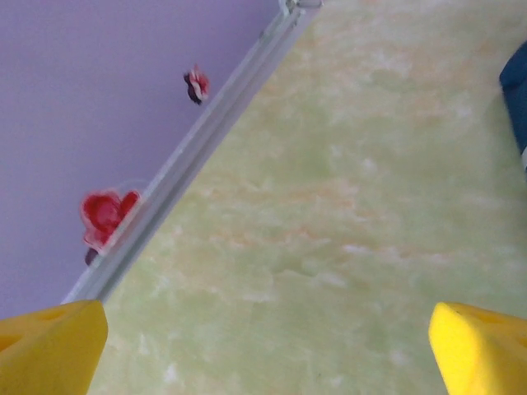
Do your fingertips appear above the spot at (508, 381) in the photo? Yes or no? Yes.
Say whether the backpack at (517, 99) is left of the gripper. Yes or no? No.
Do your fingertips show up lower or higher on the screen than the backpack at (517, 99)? Lower.
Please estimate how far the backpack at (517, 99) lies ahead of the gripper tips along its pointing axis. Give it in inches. Approximately 6.7 inches.
